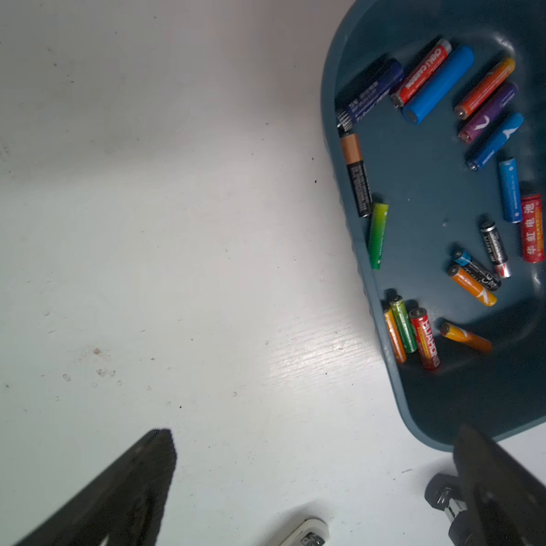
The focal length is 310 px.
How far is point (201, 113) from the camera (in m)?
0.184
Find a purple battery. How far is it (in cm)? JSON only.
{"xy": [490, 110], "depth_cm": 19.9}
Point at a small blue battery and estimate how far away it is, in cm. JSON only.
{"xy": [450, 73], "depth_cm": 18.7}
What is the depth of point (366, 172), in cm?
20.4
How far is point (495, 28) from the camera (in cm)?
19.2
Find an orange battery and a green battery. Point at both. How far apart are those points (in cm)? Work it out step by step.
Orange battery: at (459, 275), depth ~ 22.4 cm
Green battery: at (408, 334), depth ~ 23.0 cm
Gap across the image ~ 5.5 cm
Depth gap = 23.0 - 22.4 = 0.6 cm
Total distance = sqrt(gap across the image**2 + depth gap**2) = sqrt(5.5**2 + 0.6**2) = 5.5 cm
